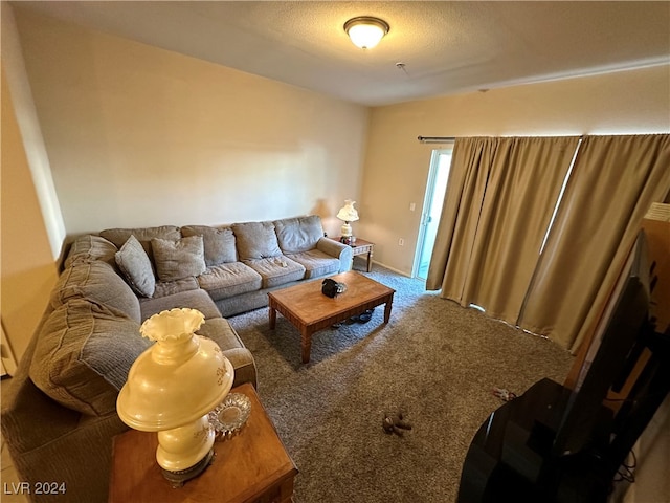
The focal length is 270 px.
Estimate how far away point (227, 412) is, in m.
1.140
